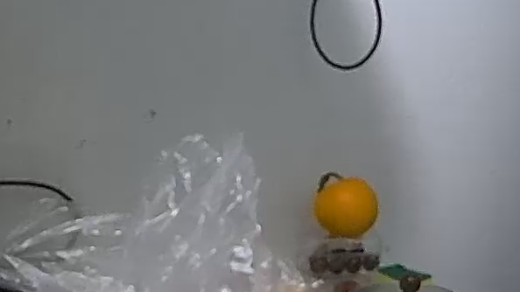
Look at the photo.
**The yellow fruit seen at <347, 206>: how wide in m?**
Approximately 0.098 m.

